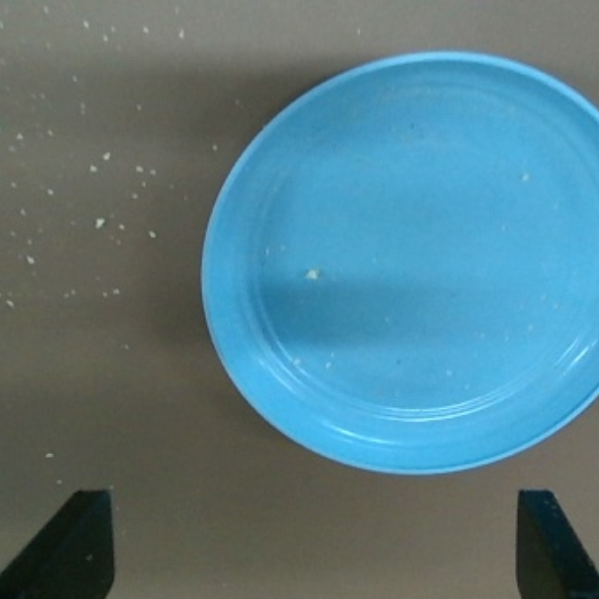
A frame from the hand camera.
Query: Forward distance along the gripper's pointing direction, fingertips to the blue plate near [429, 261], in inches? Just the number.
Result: 6.0
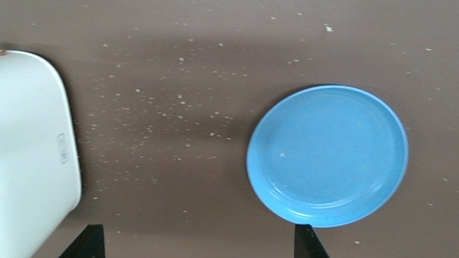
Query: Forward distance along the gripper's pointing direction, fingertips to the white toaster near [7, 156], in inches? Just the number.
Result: 5.3
